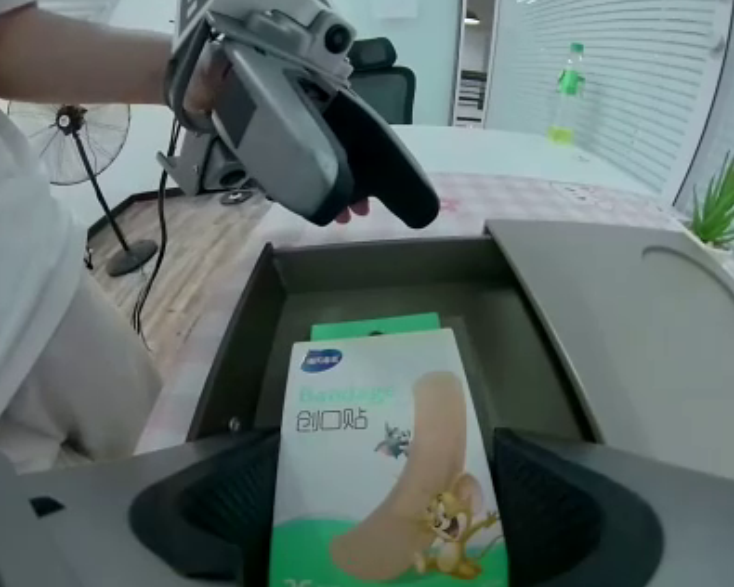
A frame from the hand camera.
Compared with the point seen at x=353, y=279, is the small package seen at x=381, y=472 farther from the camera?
No.
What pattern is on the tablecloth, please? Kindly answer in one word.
Checkered
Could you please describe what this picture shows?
A gripper's jaws are around a box of bandages above an open grey container on a table, while a person holds another gripper device nearby.
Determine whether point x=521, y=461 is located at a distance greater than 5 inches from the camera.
No.
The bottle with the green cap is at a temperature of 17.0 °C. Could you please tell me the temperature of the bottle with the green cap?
17.0 °C
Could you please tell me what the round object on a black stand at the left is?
It is a standing fan.
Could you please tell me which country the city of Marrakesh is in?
Marrakesh is in Morocco.
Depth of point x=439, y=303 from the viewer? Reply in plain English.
Close to 6.5 inches.
